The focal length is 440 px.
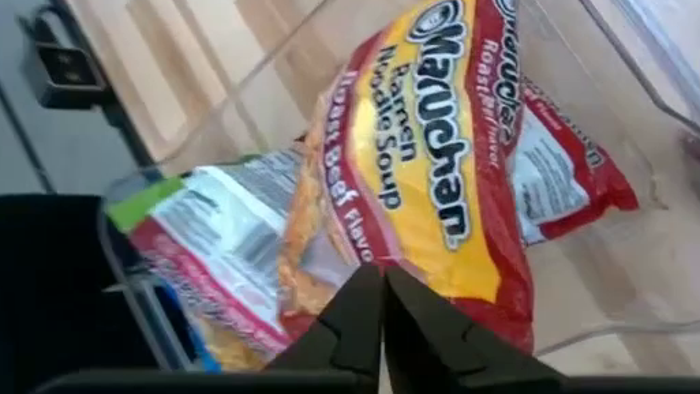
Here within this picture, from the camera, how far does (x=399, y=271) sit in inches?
3.89

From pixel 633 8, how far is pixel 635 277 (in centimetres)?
12.9

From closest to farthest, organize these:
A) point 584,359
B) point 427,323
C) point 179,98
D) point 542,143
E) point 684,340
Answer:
point 427,323 < point 542,143 < point 684,340 < point 584,359 < point 179,98

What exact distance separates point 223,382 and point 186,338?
0.220 m

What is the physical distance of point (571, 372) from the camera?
250 mm

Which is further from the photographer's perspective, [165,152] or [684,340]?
[165,152]

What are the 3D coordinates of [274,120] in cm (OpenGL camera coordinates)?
(-5.2, 5.3, -31.0)

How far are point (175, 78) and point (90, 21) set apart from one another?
11.2cm

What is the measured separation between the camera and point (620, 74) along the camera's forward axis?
0.707 feet

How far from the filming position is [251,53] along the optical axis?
0.311 m

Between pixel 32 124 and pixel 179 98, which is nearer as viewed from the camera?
pixel 179 98

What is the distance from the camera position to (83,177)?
1.756 metres

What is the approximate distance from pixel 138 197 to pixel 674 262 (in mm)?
274

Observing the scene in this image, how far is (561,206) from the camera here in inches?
8.04

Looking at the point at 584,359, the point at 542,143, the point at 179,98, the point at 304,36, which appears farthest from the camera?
the point at 179,98

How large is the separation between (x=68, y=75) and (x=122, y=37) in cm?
5.3

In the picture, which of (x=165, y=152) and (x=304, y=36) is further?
(x=165, y=152)

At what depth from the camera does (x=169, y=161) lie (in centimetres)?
36.3

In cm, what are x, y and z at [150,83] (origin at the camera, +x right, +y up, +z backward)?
(-16.2, 9.2, -36.0)

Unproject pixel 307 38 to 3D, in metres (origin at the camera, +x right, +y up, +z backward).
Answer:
(-0.028, 0.102, -0.290)

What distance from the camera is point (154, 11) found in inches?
13.69

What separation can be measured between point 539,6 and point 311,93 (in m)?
0.141

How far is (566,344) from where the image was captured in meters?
0.242
